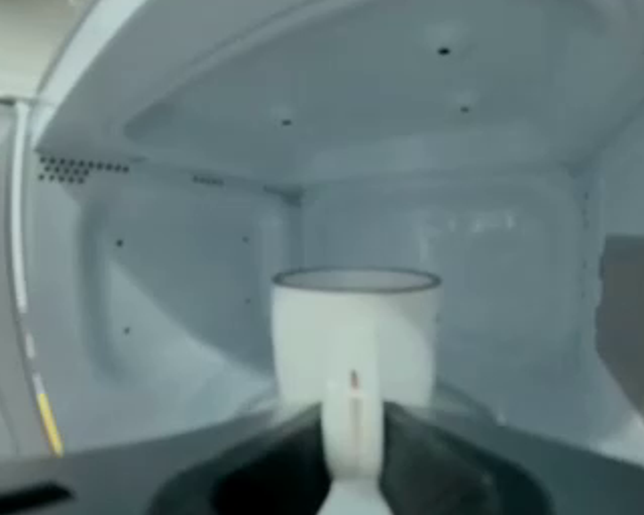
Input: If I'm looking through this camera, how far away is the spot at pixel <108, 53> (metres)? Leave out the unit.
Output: 0.070
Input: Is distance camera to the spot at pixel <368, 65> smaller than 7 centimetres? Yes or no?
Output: no
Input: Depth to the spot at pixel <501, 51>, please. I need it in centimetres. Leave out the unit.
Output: 9.6
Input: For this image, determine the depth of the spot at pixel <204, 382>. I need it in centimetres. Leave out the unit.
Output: 23.5
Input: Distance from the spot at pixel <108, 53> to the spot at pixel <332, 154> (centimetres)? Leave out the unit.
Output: 19.2
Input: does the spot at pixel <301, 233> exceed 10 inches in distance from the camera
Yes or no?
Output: yes
